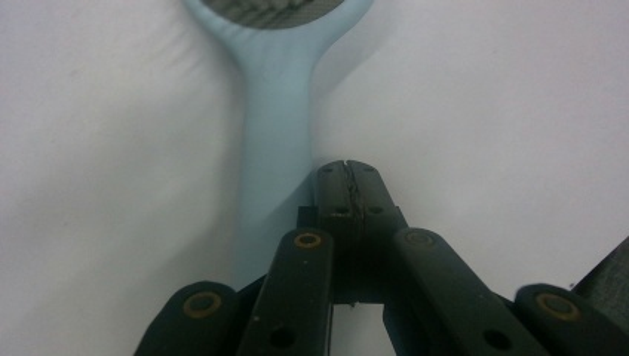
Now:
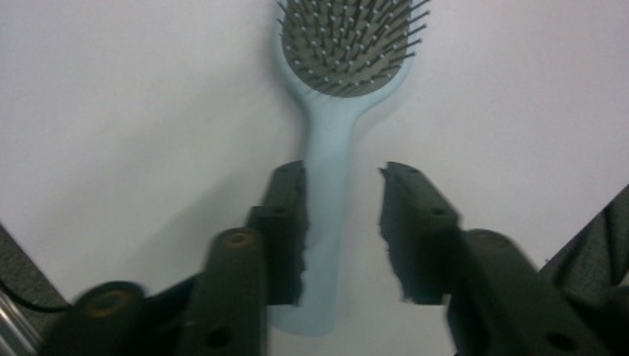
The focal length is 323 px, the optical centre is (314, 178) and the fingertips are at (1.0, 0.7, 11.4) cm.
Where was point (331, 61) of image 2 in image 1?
out of view
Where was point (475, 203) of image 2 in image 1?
[470, 200]
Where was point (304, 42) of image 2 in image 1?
out of view
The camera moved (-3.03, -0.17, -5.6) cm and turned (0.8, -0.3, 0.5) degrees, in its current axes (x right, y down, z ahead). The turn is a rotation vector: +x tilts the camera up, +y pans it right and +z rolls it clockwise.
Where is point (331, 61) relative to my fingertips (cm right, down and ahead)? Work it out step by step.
Same point in image 1: out of view, so can't triangulate
Depth by eye ~ 15.2 cm
Right of the camera = (x - centre x) * depth / focal length = (331 - 314) * 15.2 / 323 = 0.8 cm
Down from the camera = (y - centre y) * depth / focal length = (61 - 178) * 15.2 / 323 = -5.5 cm
From the fingertips = (right, down, depth) - fingertips = (0.8, -5.5, 15.2) - (1.0, 0.7, 11.4) = (-0.2, -6.2, 3.8) cm
Between the fingers? no
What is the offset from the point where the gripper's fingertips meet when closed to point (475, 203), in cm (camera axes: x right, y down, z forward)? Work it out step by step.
Same point in image 1: (470, 200)
Lens distortion: small
With the camera's turn undone = (470, 200) rotated by (-0.8, 0.3, -0.5) degrees = (472, 203)
Parallax in x = 472 - 475 = -3 px, too small to triangulate
Depth by eye ~ 17.6 cm
Right of the camera = (x - centre x) * depth / focal length = (475 - 314) * 17.6 / 323 = 8.8 cm
Down from the camera = (y - centre y) * depth / focal length = (203 - 178) * 17.6 / 323 = 1.4 cm
From the fingertips = (right, down, depth) - fingertips = (8.8, 1.4, 17.6) - (1.0, 0.7, 11.4) = (7.8, 0.7, 6.2) cm
Between the fingers? no
